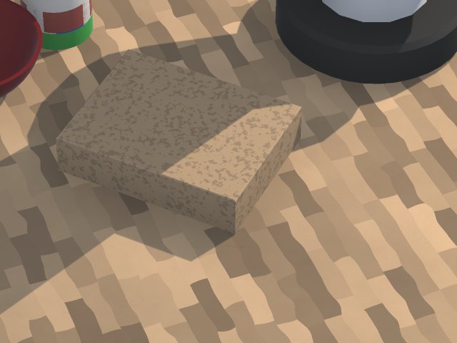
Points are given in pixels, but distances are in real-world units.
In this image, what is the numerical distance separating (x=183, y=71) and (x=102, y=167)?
9.7 centimetres

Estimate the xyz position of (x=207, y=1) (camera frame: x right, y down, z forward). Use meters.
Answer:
(-0.015, -0.125, 1.443)

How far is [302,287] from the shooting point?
1.241 meters

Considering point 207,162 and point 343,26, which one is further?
point 343,26

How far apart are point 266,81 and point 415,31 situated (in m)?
0.110

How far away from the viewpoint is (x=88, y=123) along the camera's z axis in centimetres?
130.3

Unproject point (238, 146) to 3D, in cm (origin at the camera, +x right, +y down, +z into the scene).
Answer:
(0.6, -1.7, 128.8)

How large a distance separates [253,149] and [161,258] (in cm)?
9.5

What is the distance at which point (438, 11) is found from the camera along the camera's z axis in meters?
1.381

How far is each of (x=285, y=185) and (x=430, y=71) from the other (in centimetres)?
15.1

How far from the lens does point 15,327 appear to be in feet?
3.988

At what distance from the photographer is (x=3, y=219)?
1.282 metres

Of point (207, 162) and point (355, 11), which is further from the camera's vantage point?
point (355, 11)

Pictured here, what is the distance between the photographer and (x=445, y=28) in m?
1.370

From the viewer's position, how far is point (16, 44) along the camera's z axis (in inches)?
54.57

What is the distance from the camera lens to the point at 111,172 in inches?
50.80

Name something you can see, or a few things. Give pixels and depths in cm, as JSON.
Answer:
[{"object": "box", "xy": [180, 140], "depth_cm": 129.2}]
